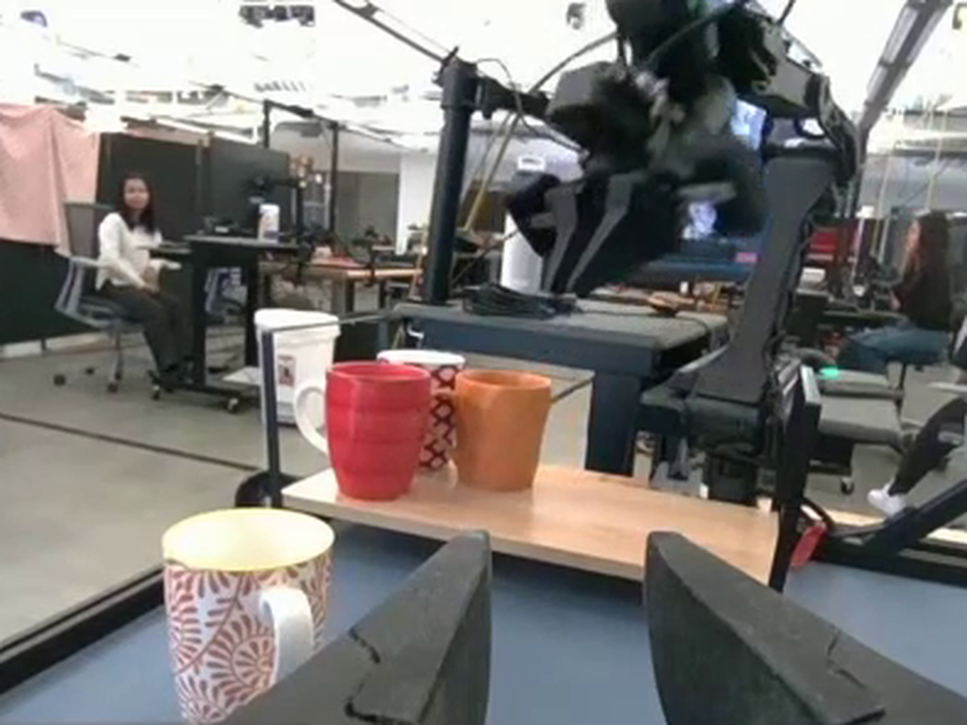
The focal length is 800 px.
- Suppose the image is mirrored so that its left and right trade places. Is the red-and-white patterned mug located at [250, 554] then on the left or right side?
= right
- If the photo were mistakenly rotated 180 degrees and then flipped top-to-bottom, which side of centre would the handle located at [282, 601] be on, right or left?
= right
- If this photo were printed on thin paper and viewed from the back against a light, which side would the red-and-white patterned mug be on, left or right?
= right
